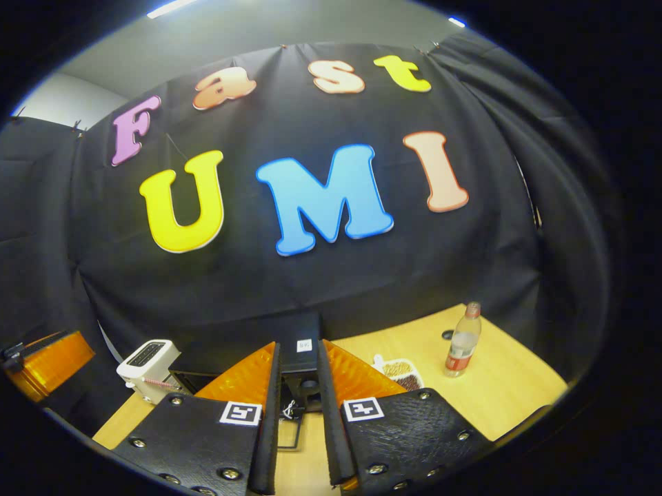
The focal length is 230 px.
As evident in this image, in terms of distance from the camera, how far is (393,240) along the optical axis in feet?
1.994

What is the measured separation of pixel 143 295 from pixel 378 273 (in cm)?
76.6

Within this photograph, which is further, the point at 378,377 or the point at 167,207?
the point at 167,207

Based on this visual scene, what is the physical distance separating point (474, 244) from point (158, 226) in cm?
101.7

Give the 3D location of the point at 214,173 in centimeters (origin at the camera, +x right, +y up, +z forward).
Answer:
(-31.4, 23.9, 51.6)

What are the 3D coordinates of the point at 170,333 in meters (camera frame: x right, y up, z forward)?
(-0.539, -0.339, 0.558)

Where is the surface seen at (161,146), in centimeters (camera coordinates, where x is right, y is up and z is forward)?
(-51.0, 37.9, 47.0)

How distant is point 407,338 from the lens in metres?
0.599

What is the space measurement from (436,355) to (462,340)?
172 mm

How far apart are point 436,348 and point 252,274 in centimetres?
57.8

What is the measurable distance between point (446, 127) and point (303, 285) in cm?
76.6

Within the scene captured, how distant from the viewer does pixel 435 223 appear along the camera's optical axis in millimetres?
615

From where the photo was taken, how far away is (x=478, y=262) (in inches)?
25.89

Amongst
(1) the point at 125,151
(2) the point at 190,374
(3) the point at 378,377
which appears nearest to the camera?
(3) the point at 378,377

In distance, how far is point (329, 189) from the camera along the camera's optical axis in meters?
0.563

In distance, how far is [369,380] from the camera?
0.085 meters

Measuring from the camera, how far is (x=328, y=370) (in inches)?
3.69

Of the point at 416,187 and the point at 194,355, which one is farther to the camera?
the point at 416,187

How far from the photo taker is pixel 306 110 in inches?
20.67

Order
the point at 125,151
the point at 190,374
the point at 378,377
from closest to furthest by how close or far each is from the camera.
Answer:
the point at 378,377 < the point at 190,374 < the point at 125,151

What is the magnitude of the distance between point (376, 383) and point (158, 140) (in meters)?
0.825

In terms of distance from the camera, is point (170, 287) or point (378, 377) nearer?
point (378, 377)

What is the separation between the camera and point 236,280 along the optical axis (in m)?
0.568
